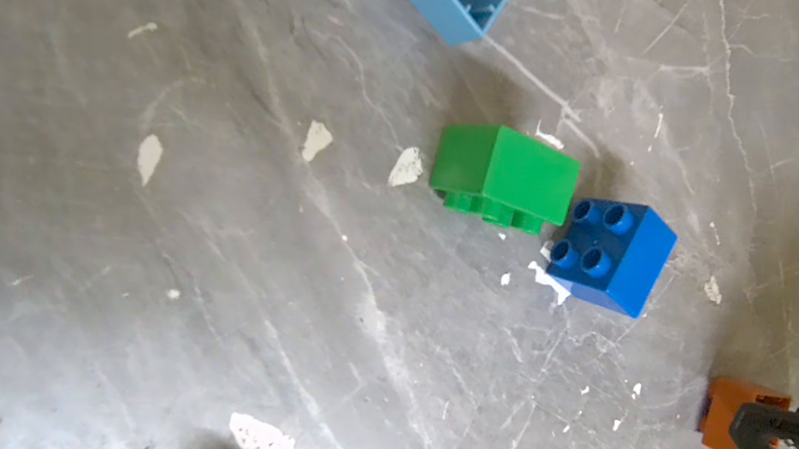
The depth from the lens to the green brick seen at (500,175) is 16.0 cm.
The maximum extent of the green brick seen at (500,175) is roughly 4.3 cm.
